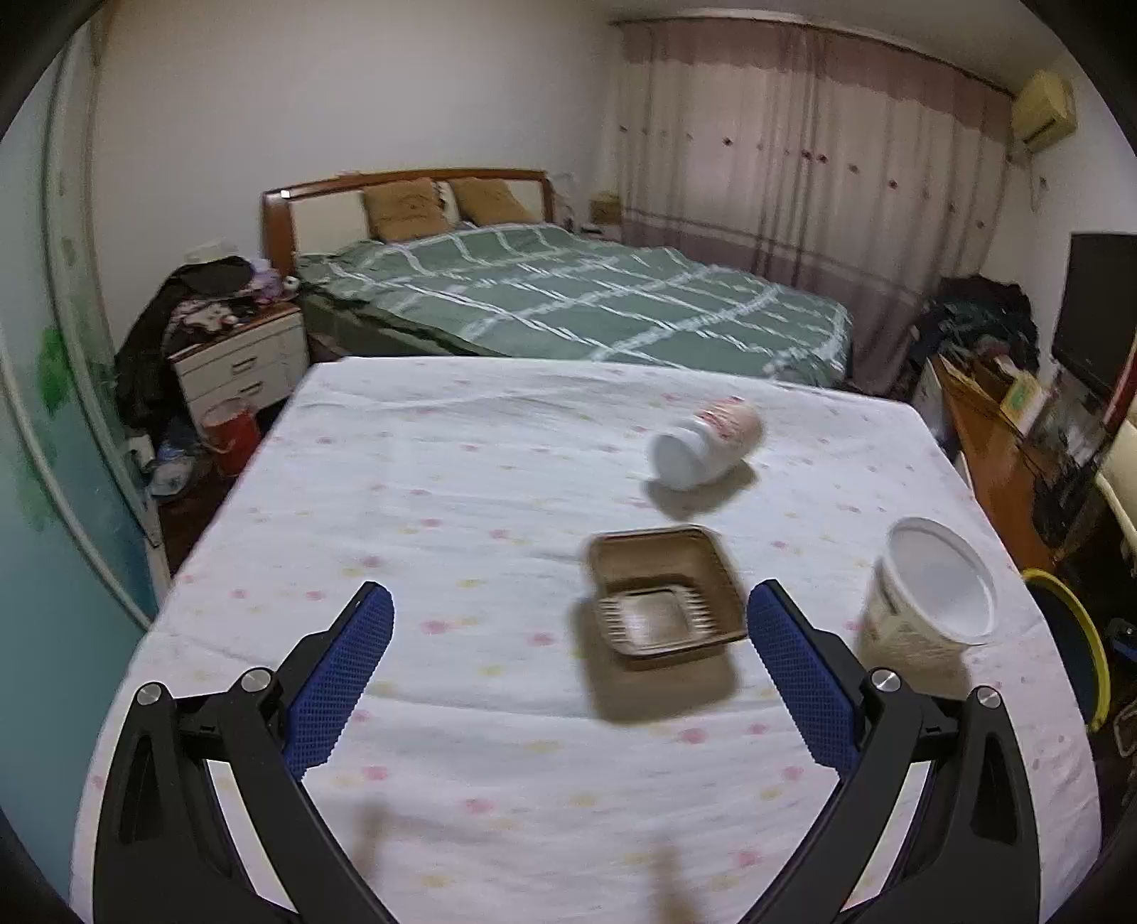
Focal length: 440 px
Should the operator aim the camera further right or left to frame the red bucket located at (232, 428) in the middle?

left

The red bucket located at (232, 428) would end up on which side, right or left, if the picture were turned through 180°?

right

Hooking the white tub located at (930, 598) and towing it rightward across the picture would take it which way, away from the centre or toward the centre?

away from the centre

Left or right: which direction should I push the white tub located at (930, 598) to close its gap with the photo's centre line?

left

